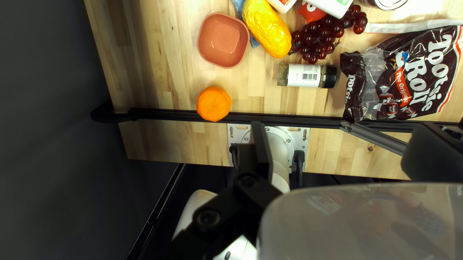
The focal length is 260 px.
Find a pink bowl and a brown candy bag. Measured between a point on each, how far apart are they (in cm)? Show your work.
Pink bowl: pixel (224, 32), depth ≈ 48.9 cm
Brown candy bag: pixel (401, 74), depth ≈ 44.6 cm
Difference across the image ≈ 32.2 cm
Depth difference = 48.9 - 44.6 = 4.3 cm
Distance = sqrt(difference across the image^2 + depth difference^2) = sqrt(32.2^2 + 4.3^2) = 32.5 cm
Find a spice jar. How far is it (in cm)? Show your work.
Location: (298, 75)
Edges: (277, 74), (336, 77)
Apparent span = sqrt((336 - 277)^2 + (77 - 74)^2) = 59 px
Real span ≈ 10.6 cm
Distance = focal length * real span / apparent span = 260 * 10.6 / 59 = 46.7 cm
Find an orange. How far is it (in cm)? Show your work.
Location: (214, 100)
Edges: (209, 120), (218, 86)
Apparent span = sqrt((218 - 209)^2 + (120 - 86)^2) = 35 px
Real span ≈ 7.2 cm
Distance = focal length * real span / apparent span = 260 * 7.2 / 35 = 53.5 cm
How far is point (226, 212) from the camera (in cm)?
9.5
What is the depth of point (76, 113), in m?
0.555
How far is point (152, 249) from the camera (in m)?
0.786
